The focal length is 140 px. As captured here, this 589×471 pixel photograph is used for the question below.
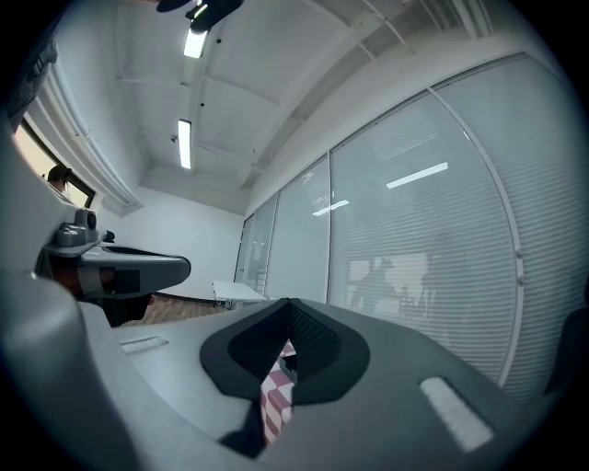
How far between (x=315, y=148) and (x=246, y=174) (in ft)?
7.36

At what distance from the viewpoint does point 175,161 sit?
2.59 metres

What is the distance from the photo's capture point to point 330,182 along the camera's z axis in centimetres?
117.5

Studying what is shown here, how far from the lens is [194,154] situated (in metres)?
2.53

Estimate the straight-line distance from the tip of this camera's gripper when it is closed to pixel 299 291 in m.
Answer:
1.18

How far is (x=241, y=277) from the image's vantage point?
273.8 centimetres

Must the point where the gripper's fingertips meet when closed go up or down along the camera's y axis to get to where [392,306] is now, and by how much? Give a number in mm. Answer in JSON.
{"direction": "down", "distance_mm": 322}

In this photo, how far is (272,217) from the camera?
204.5cm

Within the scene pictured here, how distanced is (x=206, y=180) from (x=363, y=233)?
3.97 meters

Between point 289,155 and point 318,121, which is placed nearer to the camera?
point 318,121

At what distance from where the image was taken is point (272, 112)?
1785 millimetres

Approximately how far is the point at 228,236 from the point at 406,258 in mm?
3558

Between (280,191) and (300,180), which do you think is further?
(280,191)

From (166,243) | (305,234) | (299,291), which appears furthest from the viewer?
(166,243)

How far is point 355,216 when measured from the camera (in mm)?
895

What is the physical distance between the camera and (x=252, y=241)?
8.540ft

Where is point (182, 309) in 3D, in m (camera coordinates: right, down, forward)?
(-2.135, 1.480, 2.045)

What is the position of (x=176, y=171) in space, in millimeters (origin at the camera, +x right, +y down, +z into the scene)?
(-3085, -1607, 2827)

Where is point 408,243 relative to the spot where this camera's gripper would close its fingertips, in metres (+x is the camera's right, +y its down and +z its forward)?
(0.583, 0.001, 0.478)

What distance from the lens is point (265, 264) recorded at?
1.89 meters

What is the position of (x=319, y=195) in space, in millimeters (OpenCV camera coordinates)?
(243, -349, 1262)

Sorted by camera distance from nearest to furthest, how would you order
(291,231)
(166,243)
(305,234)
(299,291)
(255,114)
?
(299,291) < (305,234) < (291,231) < (255,114) < (166,243)

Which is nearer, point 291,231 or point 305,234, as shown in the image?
point 305,234

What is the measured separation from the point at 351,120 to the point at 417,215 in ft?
3.66

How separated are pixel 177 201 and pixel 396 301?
4.20m

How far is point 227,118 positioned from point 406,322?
3.17m

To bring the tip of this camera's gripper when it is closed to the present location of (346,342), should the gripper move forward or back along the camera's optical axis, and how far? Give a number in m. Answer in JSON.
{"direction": "back", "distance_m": 0.050}
